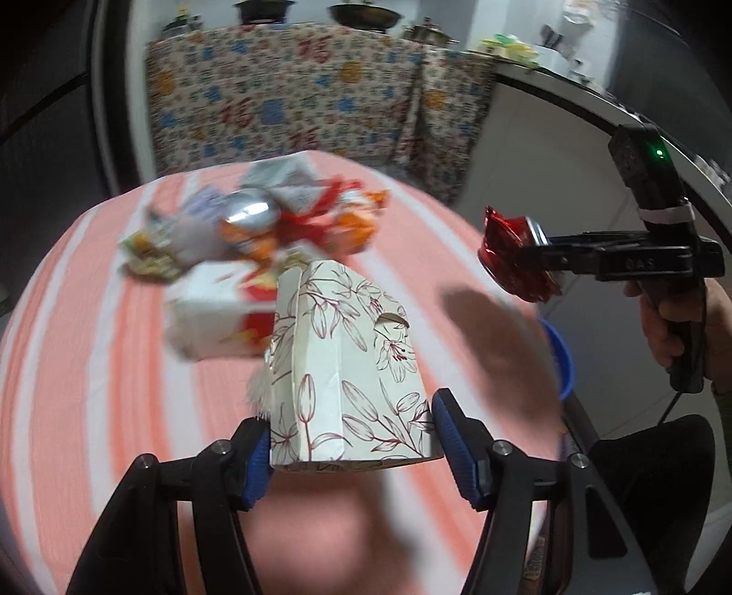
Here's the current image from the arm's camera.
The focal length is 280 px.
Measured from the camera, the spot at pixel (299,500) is 13.3 cm away.
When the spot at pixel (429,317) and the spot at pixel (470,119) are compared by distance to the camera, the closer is the spot at pixel (429,317).
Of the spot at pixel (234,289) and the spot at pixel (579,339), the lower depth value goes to the spot at pixel (234,289).
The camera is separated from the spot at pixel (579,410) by 60.7 cm.
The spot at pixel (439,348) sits 21.8 cm from the camera.
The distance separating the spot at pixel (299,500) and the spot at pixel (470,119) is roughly 99.7 cm.
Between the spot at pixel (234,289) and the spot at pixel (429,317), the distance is 15.8 cm.
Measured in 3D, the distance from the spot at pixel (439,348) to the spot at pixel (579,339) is 65.1 cm.
